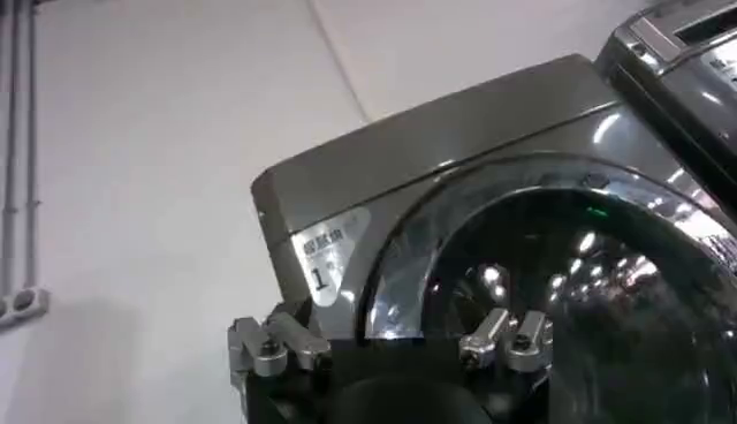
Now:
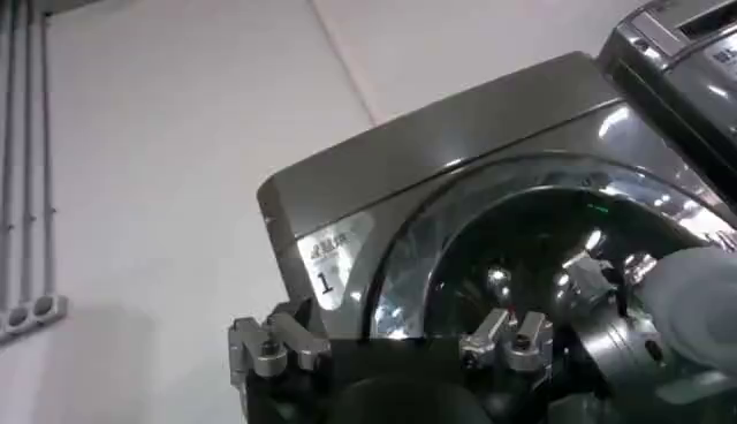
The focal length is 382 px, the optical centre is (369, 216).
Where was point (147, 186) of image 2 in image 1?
[137, 180]
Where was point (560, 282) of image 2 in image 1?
[554, 283]
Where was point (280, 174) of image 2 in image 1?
[276, 168]
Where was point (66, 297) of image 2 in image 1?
[48, 292]
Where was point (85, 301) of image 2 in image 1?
[69, 296]
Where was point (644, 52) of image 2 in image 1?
[641, 57]
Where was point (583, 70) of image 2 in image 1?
[580, 73]
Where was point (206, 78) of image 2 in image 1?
[200, 73]
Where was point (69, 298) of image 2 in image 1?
[52, 293]
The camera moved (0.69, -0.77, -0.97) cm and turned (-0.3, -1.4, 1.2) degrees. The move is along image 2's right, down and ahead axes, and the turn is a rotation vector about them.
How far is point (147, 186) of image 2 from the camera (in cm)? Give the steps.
Match in image 1: (137, 180)
Lens distortion: small
With the camera's turn undone = (137, 180) rotated by (0.3, 1.4, -1.2) degrees = (149, 183)
Parallax in y = 183 - 186 = -3 px, too small to triangulate
Depth by eye ~ 153.7 cm
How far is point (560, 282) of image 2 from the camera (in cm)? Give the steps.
Match in image 1: (554, 283)
Lens distortion: small
With the camera's turn undone = (554, 283) rotated by (0.3, 1.4, -1.2) degrees = (567, 278)
Parallax in x = 567 - 560 = 7 px, too small to triangulate
Depth by eye ~ 55.0 cm
